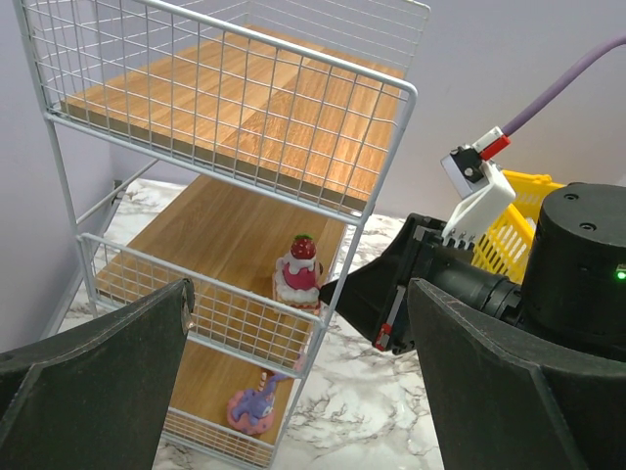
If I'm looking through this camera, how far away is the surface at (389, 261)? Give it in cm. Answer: 29 centimeters.
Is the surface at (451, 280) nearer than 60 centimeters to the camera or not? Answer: Yes.
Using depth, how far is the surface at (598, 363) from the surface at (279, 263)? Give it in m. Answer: 0.28 meters.
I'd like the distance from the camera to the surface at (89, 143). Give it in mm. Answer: 671 millimeters.
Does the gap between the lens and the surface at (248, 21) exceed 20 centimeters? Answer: Yes.
